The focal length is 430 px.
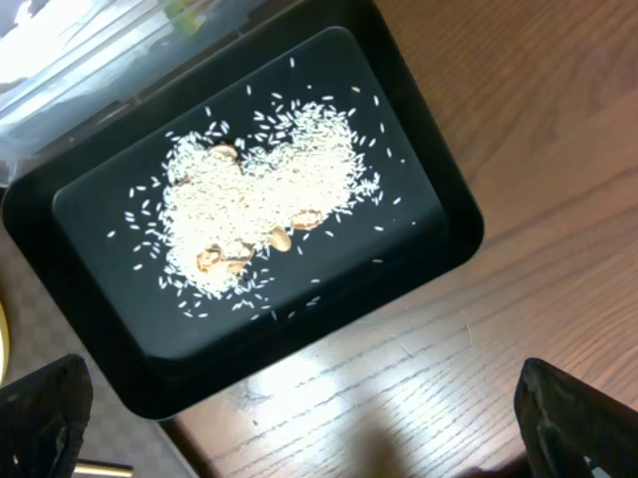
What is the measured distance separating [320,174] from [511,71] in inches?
5.81

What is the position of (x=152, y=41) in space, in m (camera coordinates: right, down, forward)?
(-0.107, -0.126, 0.269)

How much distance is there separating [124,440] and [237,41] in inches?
12.31

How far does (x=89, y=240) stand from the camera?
307 millimetres

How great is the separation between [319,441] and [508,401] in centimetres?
15.1

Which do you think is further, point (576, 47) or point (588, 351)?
point (588, 351)

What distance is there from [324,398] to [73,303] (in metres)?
0.198

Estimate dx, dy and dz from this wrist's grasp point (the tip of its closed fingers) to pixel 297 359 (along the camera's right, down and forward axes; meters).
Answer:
(-0.012, 0.058, 0.236)

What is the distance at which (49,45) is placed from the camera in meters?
0.268

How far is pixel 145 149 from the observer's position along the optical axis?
297 millimetres

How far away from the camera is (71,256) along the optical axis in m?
0.306

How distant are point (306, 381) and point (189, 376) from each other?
0.295ft

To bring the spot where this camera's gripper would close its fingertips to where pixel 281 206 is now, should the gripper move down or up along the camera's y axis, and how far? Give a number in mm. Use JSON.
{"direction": "up", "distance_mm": 58}

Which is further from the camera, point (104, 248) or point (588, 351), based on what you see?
point (588, 351)

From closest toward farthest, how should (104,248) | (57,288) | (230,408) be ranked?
(57,288)
(104,248)
(230,408)

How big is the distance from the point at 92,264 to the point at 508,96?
32.1 cm

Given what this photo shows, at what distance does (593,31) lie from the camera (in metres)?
0.297

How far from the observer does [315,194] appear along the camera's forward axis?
30.6 cm

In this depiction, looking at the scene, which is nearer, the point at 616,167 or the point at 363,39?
the point at 363,39

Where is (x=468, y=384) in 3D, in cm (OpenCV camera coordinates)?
(11.5, 11.3, 33.9)

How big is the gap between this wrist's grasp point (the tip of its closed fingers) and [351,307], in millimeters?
218

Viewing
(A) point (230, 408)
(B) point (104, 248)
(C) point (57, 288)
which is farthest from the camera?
(A) point (230, 408)

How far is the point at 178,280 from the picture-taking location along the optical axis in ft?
1.030

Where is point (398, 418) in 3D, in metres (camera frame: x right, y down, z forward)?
(0.062, 0.142, 0.342)

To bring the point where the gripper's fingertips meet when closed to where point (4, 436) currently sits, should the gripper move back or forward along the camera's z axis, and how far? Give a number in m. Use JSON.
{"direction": "back", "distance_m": 0.028}

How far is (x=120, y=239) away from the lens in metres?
0.308

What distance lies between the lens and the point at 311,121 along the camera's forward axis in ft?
0.976
